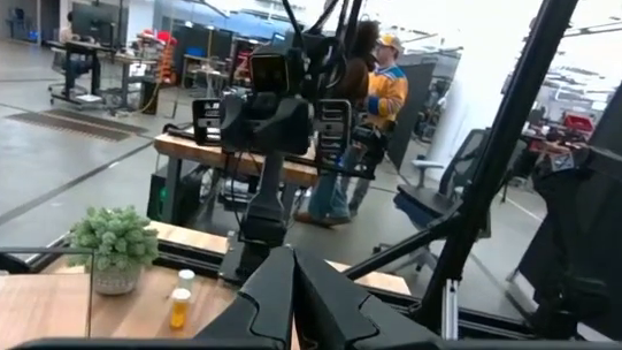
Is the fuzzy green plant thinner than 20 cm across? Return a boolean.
True

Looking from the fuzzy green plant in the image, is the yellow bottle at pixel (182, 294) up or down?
Down

